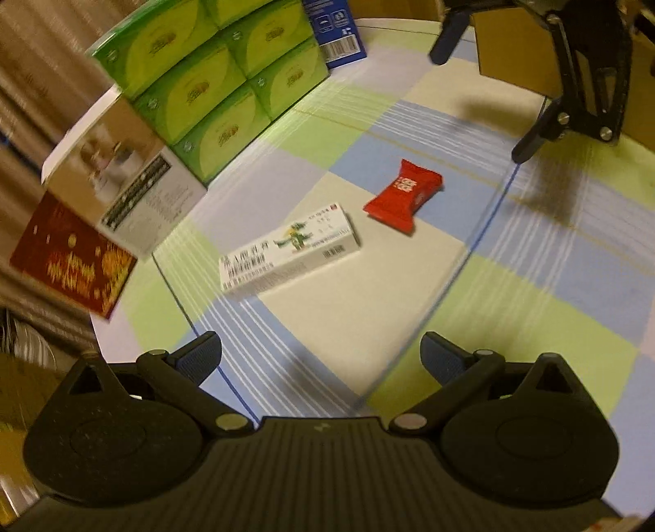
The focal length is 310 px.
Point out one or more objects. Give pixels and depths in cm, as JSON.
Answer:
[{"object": "blue box", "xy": [335, 32], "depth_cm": 34.5}, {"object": "cardboard box", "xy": [520, 53], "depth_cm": 23.6}]

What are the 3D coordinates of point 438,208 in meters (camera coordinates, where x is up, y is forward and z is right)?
(0.051, 0.238, 0.089)

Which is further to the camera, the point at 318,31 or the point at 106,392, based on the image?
the point at 318,31

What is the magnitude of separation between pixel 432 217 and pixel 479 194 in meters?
0.049

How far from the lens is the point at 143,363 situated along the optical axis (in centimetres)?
8.1

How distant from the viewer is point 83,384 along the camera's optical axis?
2.69 inches

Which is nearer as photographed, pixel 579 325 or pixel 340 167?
pixel 579 325

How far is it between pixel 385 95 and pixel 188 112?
234 millimetres

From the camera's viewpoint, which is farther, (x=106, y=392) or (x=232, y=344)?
(x=232, y=344)

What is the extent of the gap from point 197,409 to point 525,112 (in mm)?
376

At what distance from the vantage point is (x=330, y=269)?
24.2cm

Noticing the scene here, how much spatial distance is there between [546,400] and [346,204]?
0.232 m

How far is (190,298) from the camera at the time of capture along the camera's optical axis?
10.83 inches

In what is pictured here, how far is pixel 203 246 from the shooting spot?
302 millimetres

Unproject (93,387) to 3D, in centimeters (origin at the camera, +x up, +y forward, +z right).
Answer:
(-3.8, 7.2, -7.7)

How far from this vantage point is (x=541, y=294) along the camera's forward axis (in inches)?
7.26

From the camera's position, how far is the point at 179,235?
32.4cm

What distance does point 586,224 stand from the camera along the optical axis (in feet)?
0.614
